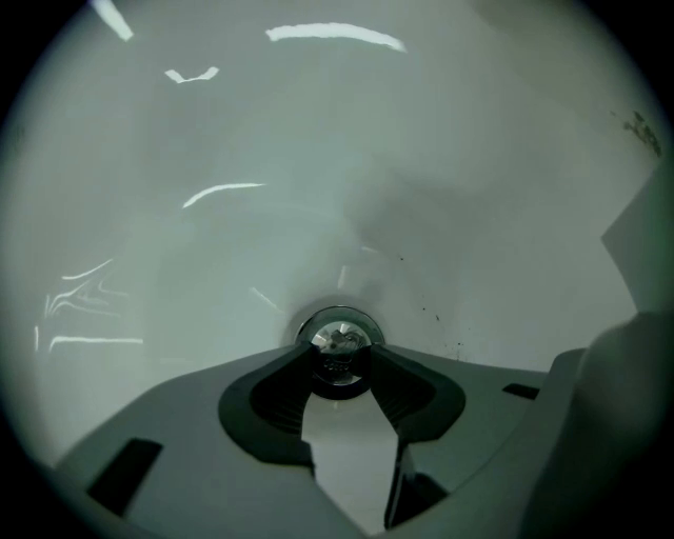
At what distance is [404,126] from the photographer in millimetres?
175

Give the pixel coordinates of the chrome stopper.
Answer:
[340,333]
